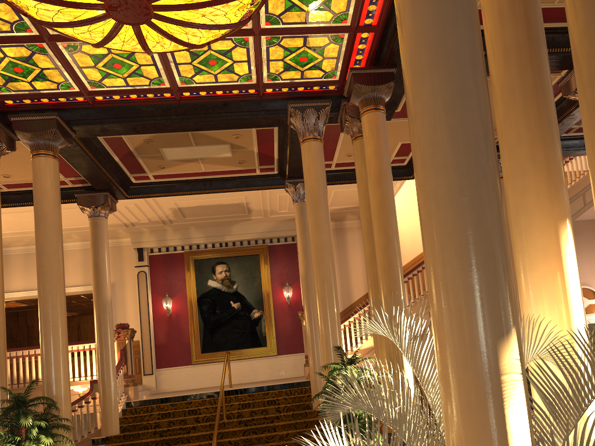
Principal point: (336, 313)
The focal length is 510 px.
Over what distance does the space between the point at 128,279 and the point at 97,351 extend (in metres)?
5.72

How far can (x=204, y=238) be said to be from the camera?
49.7ft

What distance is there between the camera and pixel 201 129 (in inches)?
324

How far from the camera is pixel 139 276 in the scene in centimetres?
1508

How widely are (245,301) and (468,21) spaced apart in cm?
1383

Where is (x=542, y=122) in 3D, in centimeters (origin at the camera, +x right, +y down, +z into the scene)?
(119, -112, 297)

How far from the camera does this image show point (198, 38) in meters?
5.83

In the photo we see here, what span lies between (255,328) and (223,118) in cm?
829

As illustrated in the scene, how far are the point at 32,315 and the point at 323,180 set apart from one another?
13.9 meters

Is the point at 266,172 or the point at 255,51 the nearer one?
the point at 255,51

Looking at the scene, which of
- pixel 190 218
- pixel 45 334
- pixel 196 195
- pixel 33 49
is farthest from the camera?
pixel 190 218

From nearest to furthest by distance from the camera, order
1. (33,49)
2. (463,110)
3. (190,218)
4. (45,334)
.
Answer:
(463,110), (33,49), (45,334), (190,218)

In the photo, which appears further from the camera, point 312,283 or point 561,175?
point 312,283

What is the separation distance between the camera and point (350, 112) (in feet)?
25.5

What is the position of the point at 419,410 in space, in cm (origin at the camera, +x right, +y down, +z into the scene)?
(41, 47, 245)

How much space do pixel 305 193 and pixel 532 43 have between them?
5.09m

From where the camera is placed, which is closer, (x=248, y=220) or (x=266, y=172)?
(x=266, y=172)

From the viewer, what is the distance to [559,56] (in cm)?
723

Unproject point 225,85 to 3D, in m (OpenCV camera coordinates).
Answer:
(-1.72, -3.40, 7.52)

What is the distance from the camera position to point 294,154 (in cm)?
960

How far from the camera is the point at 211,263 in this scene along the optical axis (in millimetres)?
15450

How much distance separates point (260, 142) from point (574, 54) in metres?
7.99

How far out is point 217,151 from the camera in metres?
9.81
